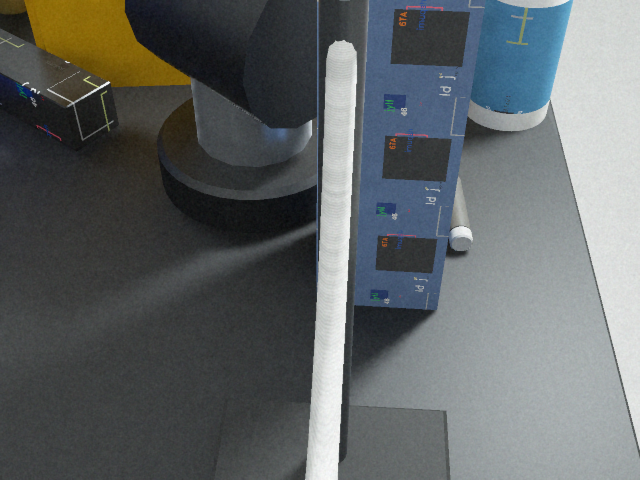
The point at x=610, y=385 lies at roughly 16.8 inches from the camera.
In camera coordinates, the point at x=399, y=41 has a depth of 13.6 inches.
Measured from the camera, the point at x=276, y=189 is 19.2 inches away.
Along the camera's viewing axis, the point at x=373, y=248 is 17.0 inches out.
